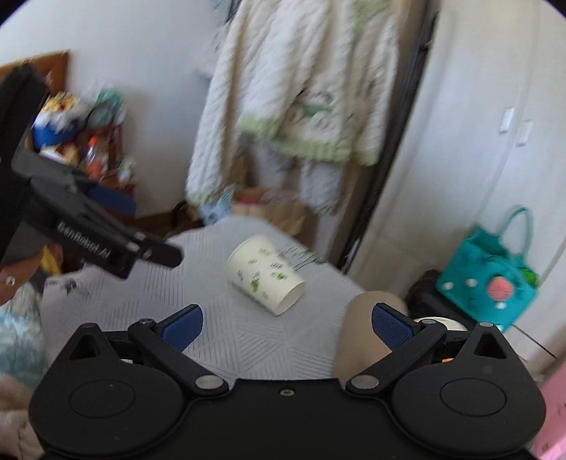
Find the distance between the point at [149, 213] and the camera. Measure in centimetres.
139.1 cm.
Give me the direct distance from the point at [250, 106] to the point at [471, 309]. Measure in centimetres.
85.0 cm.
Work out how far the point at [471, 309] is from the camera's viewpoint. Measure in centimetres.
63.4 cm.
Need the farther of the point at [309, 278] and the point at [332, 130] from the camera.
The point at [332, 130].
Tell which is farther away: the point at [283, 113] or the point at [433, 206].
The point at [433, 206].
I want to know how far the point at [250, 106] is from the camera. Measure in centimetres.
60.0 cm.
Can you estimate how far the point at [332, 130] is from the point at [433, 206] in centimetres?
44.4 cm.
